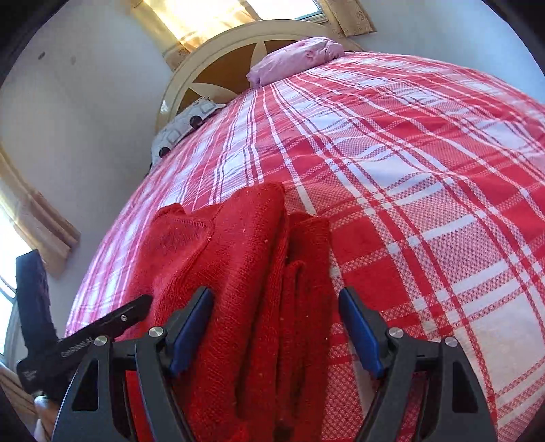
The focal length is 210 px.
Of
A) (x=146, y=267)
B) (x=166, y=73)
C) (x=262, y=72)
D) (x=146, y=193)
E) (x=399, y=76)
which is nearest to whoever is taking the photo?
(x=146, y=267)

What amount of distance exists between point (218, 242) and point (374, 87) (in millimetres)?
398

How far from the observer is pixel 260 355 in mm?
88

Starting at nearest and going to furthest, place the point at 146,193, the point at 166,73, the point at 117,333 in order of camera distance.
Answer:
the point at 117,333 < the point at 146,193 < the point at 166,73

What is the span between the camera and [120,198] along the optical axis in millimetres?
1580

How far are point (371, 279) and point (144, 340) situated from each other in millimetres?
113

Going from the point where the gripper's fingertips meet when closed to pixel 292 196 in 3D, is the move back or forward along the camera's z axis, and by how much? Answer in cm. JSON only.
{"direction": "forward", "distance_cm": 6.8}

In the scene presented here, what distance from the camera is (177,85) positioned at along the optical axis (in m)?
1.223

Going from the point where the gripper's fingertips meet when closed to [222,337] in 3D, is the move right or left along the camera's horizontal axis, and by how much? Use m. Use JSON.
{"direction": "left", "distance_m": 0.025}

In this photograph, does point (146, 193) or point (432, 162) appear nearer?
point (432, 162)

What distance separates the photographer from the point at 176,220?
0.202m

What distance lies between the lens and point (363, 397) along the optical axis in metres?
0.065

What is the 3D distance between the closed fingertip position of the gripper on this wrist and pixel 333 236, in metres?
0.052

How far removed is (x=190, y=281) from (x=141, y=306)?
0.247 ft

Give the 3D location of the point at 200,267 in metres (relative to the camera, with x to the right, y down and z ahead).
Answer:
(-0.046, 0.022, 0.124)

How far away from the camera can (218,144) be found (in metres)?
0.502

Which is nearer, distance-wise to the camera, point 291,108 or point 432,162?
point 432,162

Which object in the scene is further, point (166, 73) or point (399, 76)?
point (166, 73)

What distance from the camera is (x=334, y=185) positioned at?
0.175 m

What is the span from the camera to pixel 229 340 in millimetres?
88

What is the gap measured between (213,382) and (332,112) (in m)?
0.360

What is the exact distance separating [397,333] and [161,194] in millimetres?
551

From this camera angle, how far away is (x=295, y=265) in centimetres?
11.8

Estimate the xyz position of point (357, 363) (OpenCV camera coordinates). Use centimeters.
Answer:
(4.0, 6.2, 7.9)

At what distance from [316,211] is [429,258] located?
95 mm

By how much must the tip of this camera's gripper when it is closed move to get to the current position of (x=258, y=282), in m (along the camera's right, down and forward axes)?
(-0.009, -0.010, -0.021)

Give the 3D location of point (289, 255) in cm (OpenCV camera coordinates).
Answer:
(1.0, 1.4, 12.9)
